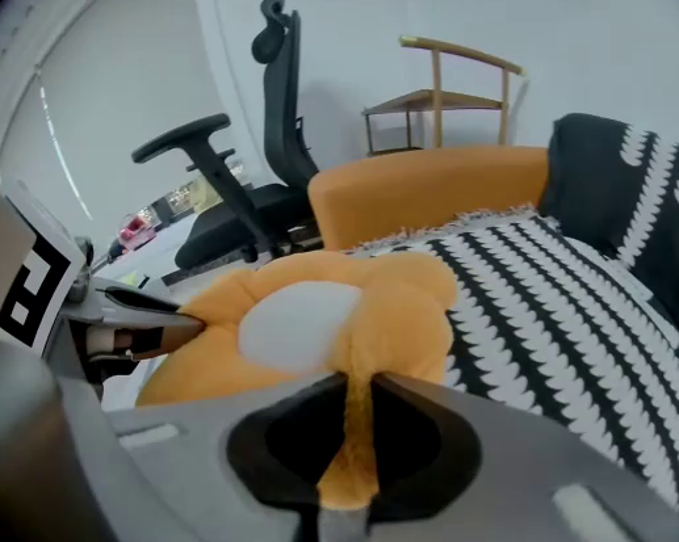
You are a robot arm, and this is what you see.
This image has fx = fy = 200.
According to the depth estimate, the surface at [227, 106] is 78.6 cm from the camera.
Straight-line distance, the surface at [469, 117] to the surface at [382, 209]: 73.0 cm.
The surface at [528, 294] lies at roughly 20.9 cm from the camera.
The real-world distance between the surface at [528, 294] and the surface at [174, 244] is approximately 169.7 cm.
